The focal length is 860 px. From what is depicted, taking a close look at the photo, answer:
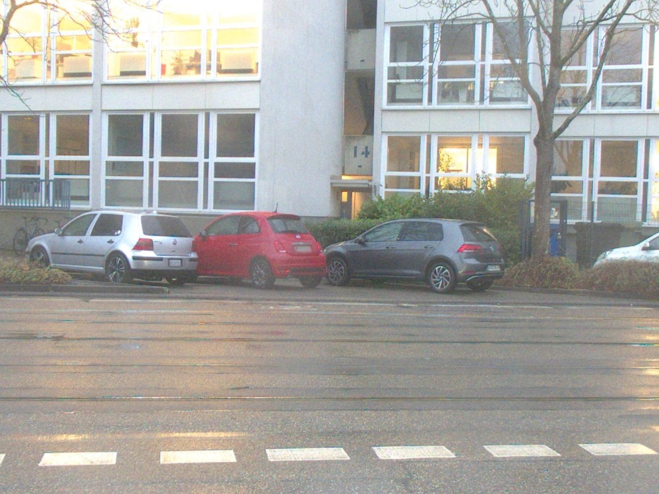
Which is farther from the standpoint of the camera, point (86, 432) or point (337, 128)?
point (337, 128)

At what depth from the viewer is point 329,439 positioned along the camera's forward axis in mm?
5811

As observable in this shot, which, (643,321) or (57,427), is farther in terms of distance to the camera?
(643,321)

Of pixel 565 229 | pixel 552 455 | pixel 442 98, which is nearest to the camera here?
pixel 552 455

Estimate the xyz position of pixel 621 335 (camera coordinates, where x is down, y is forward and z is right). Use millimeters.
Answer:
(1087, 11272, 3767)

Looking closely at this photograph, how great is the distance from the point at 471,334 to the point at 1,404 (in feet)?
20.2

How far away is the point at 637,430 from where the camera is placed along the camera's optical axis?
6386 millimetres

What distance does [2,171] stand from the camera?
90.0 feet

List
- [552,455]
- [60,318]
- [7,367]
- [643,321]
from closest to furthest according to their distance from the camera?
1. [552,455]
2. [7,367]
3. [60,318]
4. [643,321]

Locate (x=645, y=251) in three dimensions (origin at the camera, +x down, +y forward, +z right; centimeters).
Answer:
(10, 1995, 720)

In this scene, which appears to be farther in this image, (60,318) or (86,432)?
(60,318)

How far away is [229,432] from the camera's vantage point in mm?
5986

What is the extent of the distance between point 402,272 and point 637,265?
481 centimetres

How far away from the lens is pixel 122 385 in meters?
7.30

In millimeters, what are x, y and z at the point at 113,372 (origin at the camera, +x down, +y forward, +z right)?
(1096, 7836, -1972)

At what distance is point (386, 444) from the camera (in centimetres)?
575

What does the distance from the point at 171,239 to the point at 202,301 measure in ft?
7.57

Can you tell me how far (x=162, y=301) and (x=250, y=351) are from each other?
5.68m

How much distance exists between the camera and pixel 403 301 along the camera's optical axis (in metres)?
15.8

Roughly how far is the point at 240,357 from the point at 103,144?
19.2 meters

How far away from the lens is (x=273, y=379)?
7749mm

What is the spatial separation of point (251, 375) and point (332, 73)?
2390 centimetres

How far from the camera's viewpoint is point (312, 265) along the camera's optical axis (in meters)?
17.5
